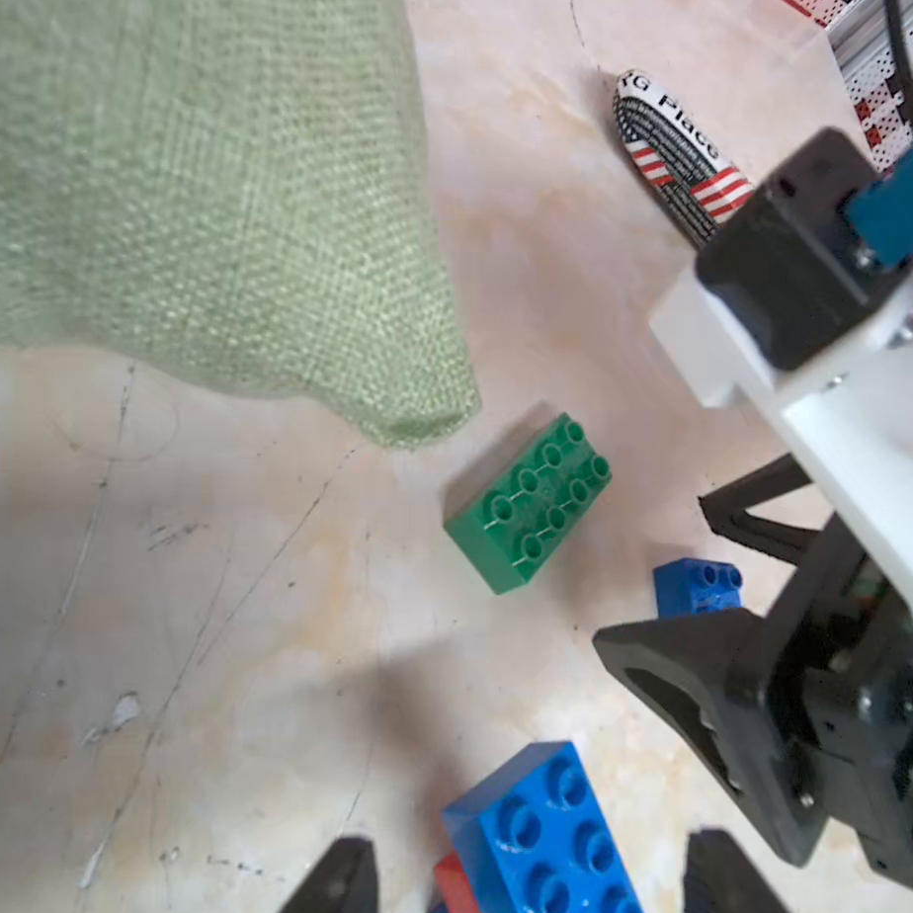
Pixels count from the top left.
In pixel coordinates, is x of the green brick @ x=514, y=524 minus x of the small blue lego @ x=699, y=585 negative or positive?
negative
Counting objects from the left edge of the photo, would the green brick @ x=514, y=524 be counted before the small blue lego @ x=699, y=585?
yes
